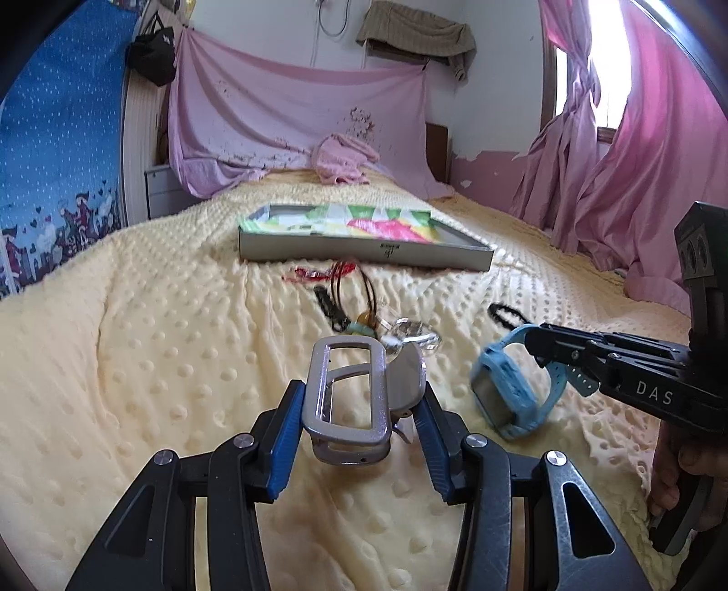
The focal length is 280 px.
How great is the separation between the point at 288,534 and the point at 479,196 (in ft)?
6.04

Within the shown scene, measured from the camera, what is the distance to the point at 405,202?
890 millimetres

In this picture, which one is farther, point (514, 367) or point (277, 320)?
point (277, 320)

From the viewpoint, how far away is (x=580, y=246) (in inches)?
31.01

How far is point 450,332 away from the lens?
237 mm

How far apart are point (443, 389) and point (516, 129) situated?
62.96 inches

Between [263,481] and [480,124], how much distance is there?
199.2cm

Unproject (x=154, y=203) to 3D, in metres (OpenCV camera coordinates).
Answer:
(-1.102, -0.609, 1.109)

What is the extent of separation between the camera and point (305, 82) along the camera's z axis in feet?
4.22

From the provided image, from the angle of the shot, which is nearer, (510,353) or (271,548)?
(271,548)

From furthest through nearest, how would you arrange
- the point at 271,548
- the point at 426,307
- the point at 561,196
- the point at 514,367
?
1. the point at 561,196
2. the point at 426,307
3. the point at 514,367
4. the point at 271,548

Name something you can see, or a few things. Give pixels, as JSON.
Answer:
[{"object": "red string", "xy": [314, 273]}, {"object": "open shallow box", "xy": [364, 237]}]

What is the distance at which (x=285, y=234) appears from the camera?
30.1 centimetres

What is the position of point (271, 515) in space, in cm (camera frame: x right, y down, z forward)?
(-4.1, 9.2, 10.1)

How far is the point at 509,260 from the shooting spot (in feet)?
1.51

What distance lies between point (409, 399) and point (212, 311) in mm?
176

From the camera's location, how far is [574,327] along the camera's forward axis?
0.28m

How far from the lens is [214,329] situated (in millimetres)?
190
